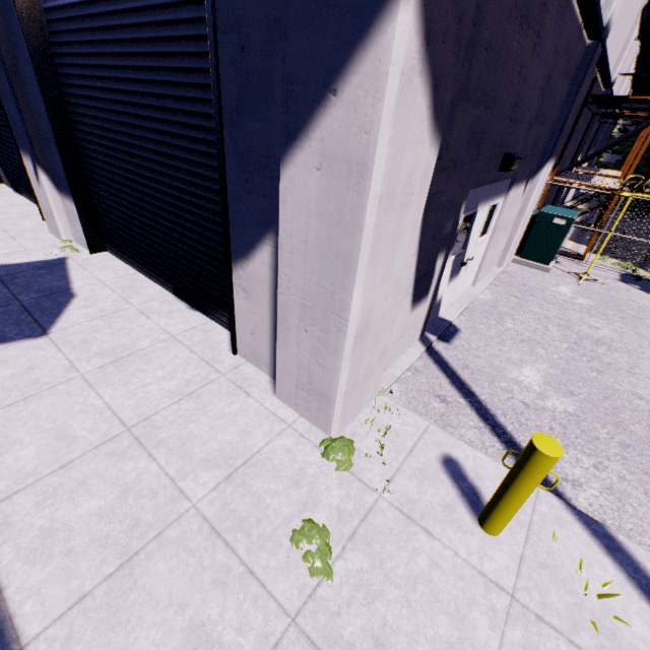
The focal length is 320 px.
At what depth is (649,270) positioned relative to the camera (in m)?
10.2

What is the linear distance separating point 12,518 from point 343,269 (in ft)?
11.5

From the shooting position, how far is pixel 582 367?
18.6ft

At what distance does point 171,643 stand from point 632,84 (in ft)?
76.5

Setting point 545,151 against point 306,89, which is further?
point 545,151

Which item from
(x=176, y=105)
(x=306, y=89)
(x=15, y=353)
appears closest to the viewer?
(x=306, y=89)

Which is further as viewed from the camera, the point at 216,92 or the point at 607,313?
the point at 607,313

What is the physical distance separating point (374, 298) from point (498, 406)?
2.97 meters

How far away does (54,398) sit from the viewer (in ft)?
12.6

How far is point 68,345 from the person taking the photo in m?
4.64

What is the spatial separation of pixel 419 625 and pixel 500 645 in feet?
1.91

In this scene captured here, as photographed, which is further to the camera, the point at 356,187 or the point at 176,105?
the point at 176,105

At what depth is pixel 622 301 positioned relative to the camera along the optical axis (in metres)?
8.29

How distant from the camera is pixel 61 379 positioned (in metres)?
4.10

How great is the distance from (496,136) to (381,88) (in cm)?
346

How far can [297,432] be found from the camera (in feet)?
12.4

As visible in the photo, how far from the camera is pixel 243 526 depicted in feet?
9.43

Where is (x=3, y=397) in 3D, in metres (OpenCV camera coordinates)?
(-3.74, 0.85, 3.78)

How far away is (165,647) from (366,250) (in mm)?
3121

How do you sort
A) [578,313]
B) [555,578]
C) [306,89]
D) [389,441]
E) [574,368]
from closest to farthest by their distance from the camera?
[306,89], [555,578], [389,441], [574,368], [578,313]

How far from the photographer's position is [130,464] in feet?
10.7

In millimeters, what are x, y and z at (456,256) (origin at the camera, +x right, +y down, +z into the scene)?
(2325, -1212, 5746)

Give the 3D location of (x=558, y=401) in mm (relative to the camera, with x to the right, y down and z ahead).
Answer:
(3488, 1147, 4863)
